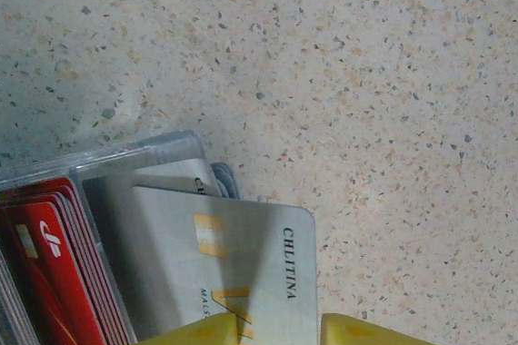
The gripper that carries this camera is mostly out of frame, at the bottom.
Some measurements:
Is the gripper pointing at the pale credit card at (239, 257) tightly enough, meaning within 2 inches? Answer yes or no.
Answer: Yes.
